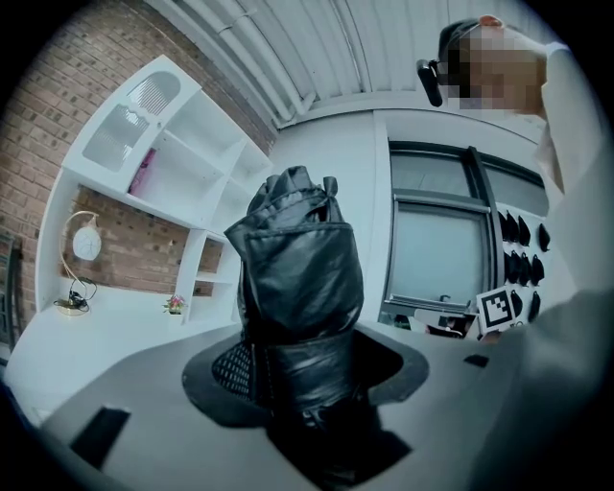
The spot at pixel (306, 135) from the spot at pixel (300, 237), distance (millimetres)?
Roughly 1621 mm.

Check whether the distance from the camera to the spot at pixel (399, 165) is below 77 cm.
Nope.

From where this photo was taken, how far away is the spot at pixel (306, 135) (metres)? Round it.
Roughly 1.25 m.

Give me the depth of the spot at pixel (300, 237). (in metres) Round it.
Roughly 0.08 m.

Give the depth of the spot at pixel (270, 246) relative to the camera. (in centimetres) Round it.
Roughly 8 cm.

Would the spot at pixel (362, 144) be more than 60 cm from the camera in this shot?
Yep.

